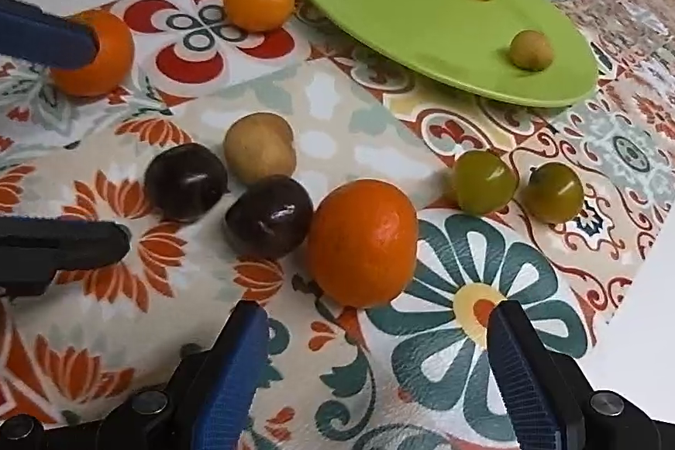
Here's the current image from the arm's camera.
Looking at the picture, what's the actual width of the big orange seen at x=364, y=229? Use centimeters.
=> 3.3 cm
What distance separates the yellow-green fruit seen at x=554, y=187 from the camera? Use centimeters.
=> 20.1 cm
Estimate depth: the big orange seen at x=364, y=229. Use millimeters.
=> 139 mm
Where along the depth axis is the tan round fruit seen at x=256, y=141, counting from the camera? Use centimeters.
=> 16.3 cm
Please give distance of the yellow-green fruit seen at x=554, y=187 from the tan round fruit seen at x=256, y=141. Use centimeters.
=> 12.7 cm
